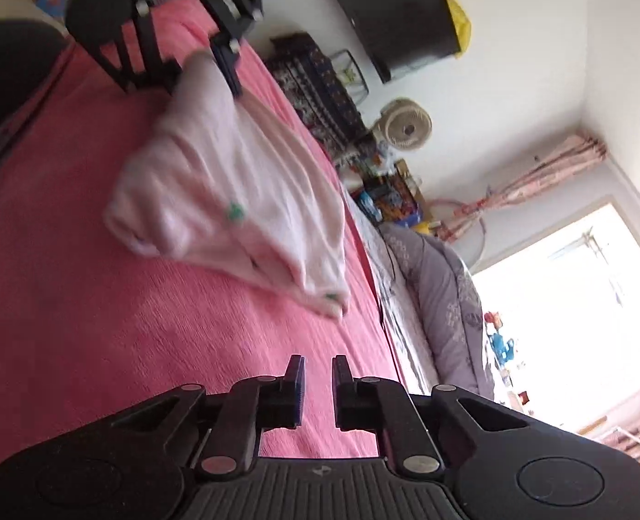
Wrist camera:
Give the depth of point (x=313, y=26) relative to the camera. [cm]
138.5 cm.
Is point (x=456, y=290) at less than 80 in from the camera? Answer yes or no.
Yes.
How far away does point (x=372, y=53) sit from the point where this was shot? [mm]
1522 mm.
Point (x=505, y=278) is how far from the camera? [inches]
114.7 in.
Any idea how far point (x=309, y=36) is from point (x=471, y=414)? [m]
1.656 m.
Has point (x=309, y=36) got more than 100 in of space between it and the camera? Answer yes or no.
No.
